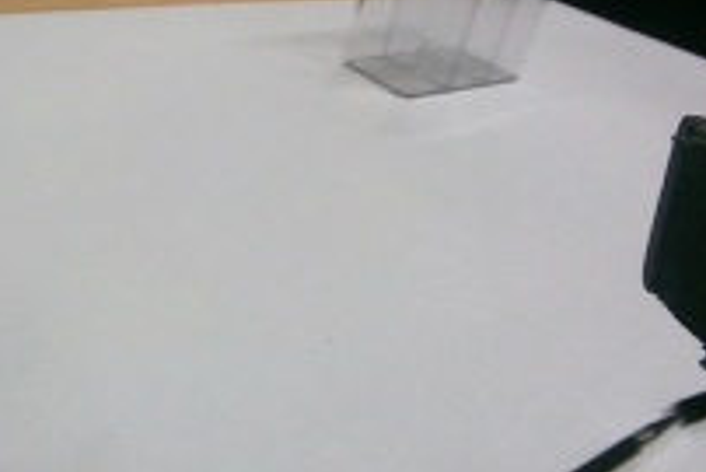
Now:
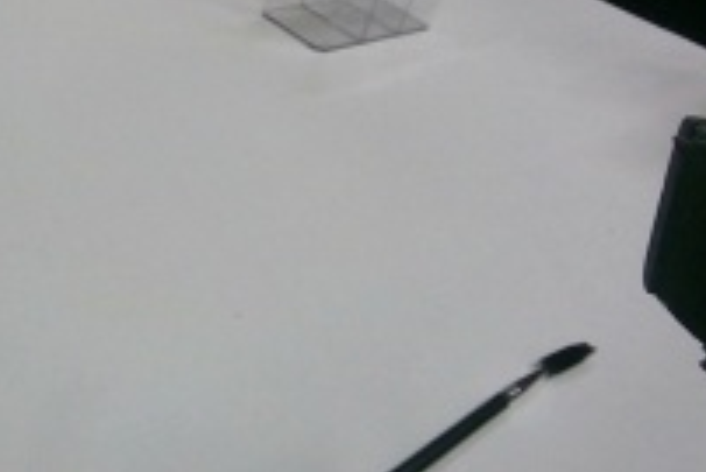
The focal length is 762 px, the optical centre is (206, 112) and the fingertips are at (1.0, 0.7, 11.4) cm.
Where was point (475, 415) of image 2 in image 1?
[604, 458]
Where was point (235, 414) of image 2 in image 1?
[330, 440]
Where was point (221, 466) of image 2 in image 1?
out of view
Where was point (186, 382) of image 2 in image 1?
[274, 406]
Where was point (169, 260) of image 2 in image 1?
[252, 285]
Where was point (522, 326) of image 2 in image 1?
[640, 368]
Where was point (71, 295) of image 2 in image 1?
[149, 316]
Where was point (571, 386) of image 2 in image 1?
out of view
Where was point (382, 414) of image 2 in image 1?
[495, 450]
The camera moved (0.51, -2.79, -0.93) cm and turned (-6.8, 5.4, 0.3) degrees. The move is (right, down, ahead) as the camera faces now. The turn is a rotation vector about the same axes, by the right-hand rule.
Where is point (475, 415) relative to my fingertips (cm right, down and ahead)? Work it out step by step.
Match in image 1: (604, 458)
Lens distortion: small
With the camera's turn undone = (604, 458) rotated by (6.8, -5.4, -0.3) degrees = (503, 341)
Parallax in y = 341 − 415 = -74 px
Pixels from centre = 341 − 112 = 229 px
Depth = (focal length × move down − pixels from centre × move ahead) ÷ parallax = (762 × (-2.79) − 229 × (-0.93)) ÷ (-74) = (-2125.98 − (-212.97)) ÷ (-74) = -1913.01 ÷ (-74) = 25.9 cm
Right of the camera = (x − centre x) × depth ÷ focal length = (475 − 206) × 25.9 ÷ 762 = 9.1 cm
Down from the camera = (y − centre y) × depth ÷ focal length = (415 − 112) × 25.9 ÷ 762 = 10.3 cm
Offset = (right, down, depth) − fingertips = (9.1, 10.3, 25.9) − (1.0, 0.7, 11.4) = (8.1, 9.6, 14.5) cm
If I closed now, would that point be between the fingertips? no
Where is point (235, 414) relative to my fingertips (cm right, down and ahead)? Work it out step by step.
Match in image 1: (330, 440)
Lens distortion: small
With the camera's turn undone = (330, 440) rotated by (6.8, -5.4, -0.3) degrees = (255, 334)
Parallax in y = 334 − 414 = -80 px
Pixels from centre = 334 − 112 = 222 px
Depth = (focal length × move down − pixels from centre × move ahead) ÷ parallax = (762 × (-2.79) − 222 × (-0.93)) ÷ (-80) = (-2125.98 − (-206.46)) ÷ (-80) = -1919.52 ÷ (-80) = 24.0 cm
Right of the camera = (x − centre x) × depth ÷ focal length = (235 − 206) × 24.0 ÷ 762 = 0.9 cm
Down from the camera = (y − centre y) × depth ÷ focal length = (414 − 112) × 24.0 ÷ 762 = 9.5 cm
Offset = (right, down, depth) − fingertips = (0.9, 9.5, 24.0) − (1.0, 0.7, 11.4) = (-0.1, 8.8, 12.6) cm
If I closed now, would that point be between the fingertips? no
